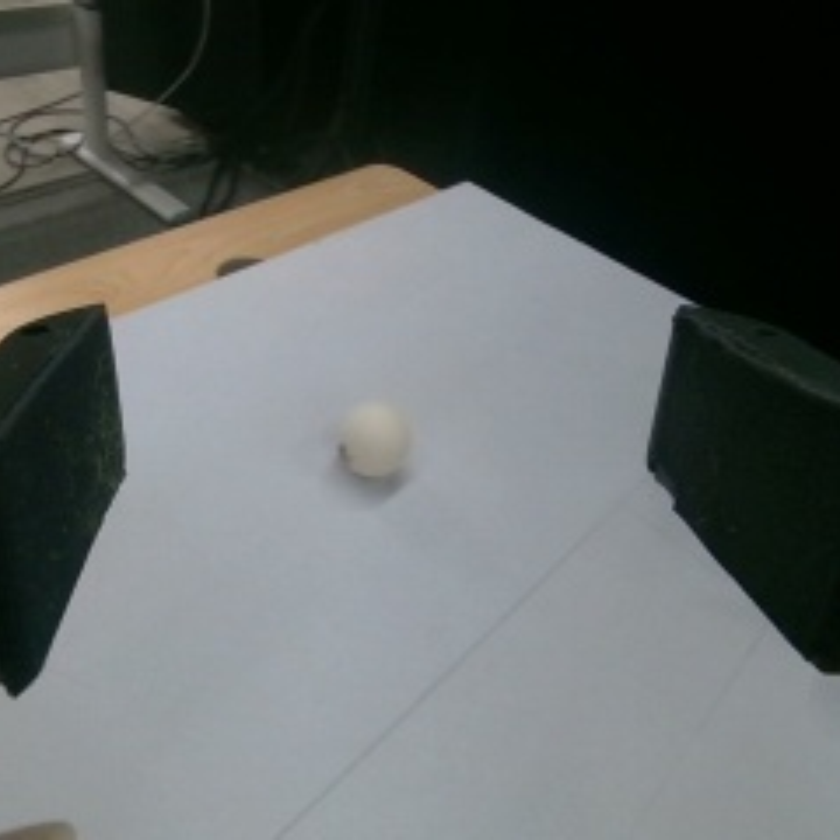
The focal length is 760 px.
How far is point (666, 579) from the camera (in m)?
0.394
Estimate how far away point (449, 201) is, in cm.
68.5
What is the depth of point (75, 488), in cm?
9.4
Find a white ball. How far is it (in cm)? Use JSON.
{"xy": [372, 428], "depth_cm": 39.3}
